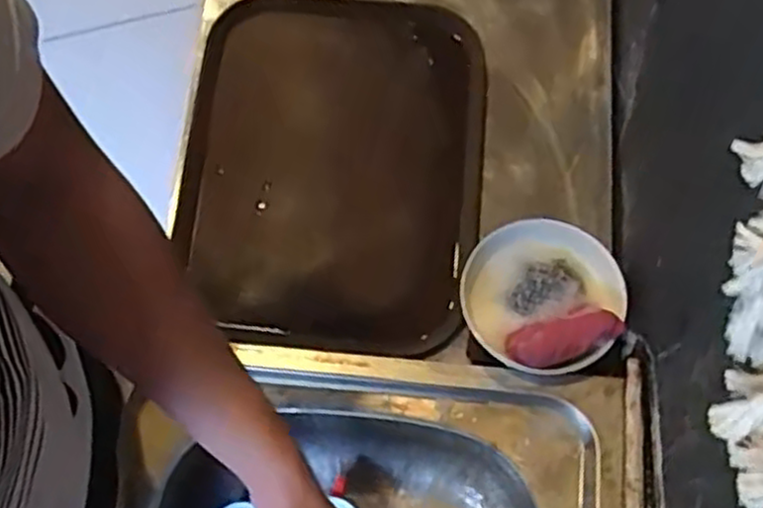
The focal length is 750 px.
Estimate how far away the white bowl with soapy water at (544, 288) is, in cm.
71.5
